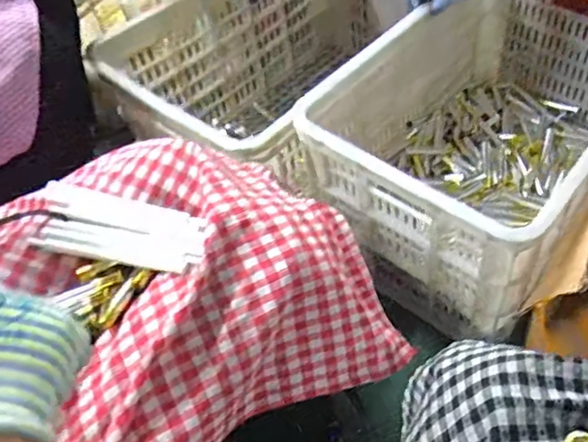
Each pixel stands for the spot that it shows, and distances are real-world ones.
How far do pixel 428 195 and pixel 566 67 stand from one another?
520 mm

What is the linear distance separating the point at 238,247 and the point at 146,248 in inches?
3.36

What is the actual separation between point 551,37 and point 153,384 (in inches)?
33.96

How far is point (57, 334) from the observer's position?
372 millimetres

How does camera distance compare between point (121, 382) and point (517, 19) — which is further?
point (517, 19)

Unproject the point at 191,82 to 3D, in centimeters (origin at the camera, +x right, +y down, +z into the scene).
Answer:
(-17.2, -24.3, 108.9)

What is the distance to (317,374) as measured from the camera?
0.575 meters

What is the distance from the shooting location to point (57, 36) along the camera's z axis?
3.027 feet

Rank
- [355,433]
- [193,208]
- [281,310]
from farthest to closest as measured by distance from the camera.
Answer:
[355,433]
[193,208]
[281,310]

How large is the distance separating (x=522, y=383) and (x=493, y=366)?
2.8cm

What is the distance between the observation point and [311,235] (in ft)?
1.909

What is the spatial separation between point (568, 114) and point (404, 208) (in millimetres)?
496

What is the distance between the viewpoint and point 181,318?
1.660 ft

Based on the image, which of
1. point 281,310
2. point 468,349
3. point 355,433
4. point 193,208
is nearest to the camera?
point 468,349

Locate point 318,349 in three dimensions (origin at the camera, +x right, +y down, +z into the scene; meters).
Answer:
(0.026, 0.125, 0.571)

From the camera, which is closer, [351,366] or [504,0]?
[351,366]

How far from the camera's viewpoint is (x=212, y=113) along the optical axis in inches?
45.75

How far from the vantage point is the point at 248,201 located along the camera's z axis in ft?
1.897

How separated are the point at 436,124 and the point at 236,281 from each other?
57.5 centimetres

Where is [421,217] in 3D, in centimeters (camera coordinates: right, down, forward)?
(15.9, -0.4, 71.0)

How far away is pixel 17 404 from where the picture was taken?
346mm

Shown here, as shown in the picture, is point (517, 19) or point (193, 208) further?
point (517, 19)

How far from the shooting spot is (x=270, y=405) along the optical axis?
57.2cm
